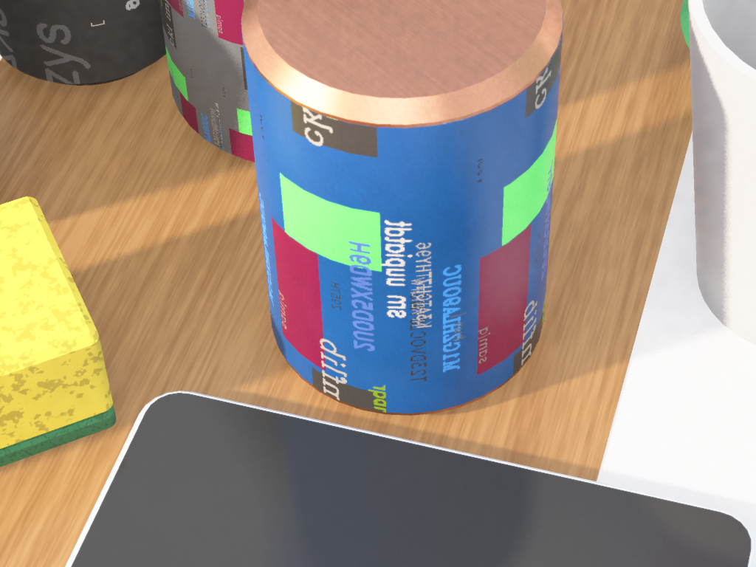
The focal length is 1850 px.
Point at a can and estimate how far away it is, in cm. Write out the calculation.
Position in the image: (404, 190)
Opposite edges: (260, 207), (551, 207)
Span in pixels = 551 - 260 = 291 px
Physical span ≈ 7.1 cm
Depth = focal length · physical span / span in pixels = 1850 · 7.1 / 291 = 45.1 cm
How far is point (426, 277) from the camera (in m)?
0.44
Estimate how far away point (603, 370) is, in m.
0.49
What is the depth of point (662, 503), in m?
0.45
